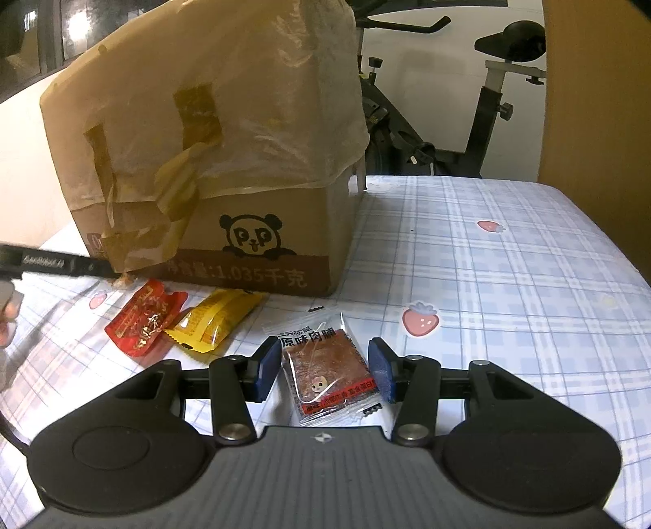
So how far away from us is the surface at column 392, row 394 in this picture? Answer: I'd estimate 0.091 m.
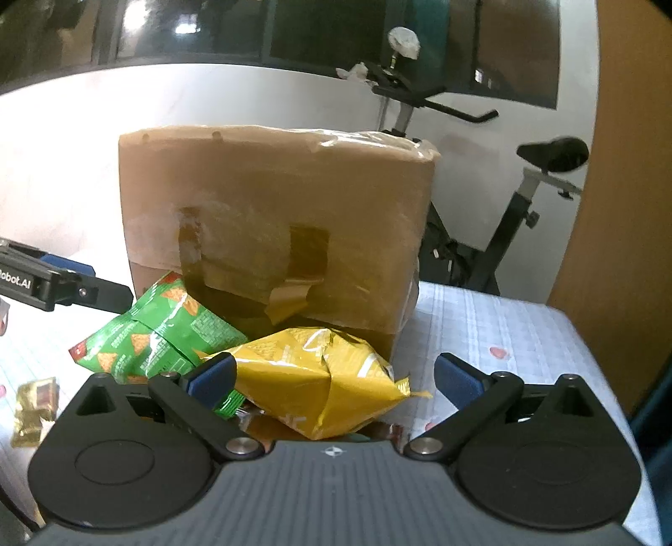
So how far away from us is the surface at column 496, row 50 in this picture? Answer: I'd estimate 0.964 m.
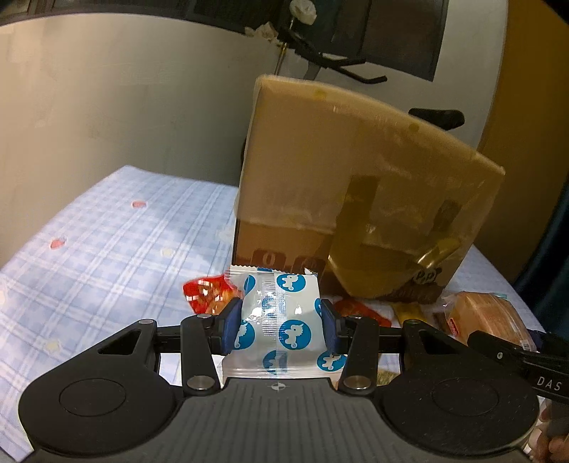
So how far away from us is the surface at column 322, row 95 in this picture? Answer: I'd estimate 0.191 m.
